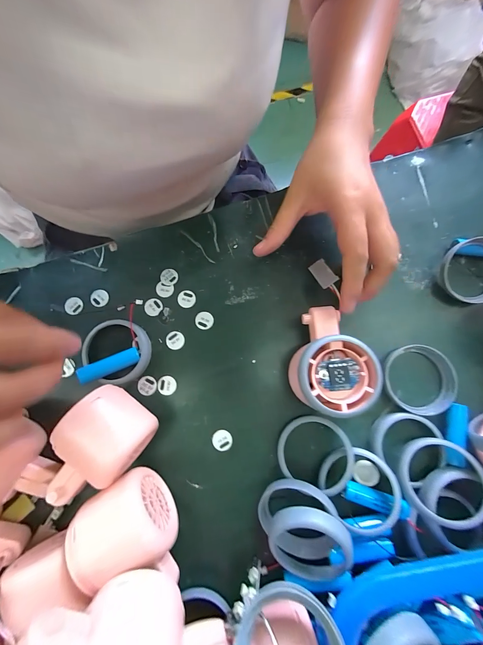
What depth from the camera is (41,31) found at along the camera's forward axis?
11.8 centimetres

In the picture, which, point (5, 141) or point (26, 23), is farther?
point (5, 141)

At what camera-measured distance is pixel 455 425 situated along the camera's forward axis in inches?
8.44

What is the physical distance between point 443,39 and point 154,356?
1778 millimetres

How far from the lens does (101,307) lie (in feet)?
0.82

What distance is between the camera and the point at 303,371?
0.614 ft

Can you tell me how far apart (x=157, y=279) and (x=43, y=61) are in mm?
153

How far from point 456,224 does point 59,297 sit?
392 millimetres

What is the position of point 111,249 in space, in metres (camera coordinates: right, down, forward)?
(-0.128, -0.072, 0.258)

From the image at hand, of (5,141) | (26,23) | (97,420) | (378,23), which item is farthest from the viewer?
(378,23)

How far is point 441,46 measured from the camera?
3.650 feet

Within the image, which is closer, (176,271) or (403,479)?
(403,479)

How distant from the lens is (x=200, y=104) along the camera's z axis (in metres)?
0.16

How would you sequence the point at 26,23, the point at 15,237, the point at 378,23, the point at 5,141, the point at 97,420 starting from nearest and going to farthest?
the point at 26,23, the point at 5,141, the point at 97,420, the point at 378,23, the point at 15,237

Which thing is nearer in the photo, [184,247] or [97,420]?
[97,420]

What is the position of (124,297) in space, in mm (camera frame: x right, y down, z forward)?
(-112, -24, 251)

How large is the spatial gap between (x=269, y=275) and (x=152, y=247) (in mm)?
120

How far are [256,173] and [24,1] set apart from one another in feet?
0.91

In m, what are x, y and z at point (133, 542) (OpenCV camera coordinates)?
(-0.068, 0.138, 0.163)

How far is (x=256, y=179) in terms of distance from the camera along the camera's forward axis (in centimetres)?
35.9

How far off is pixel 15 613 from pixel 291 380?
228 mm

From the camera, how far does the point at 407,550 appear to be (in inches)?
7.92

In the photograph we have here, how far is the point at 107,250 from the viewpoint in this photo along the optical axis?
258 mm
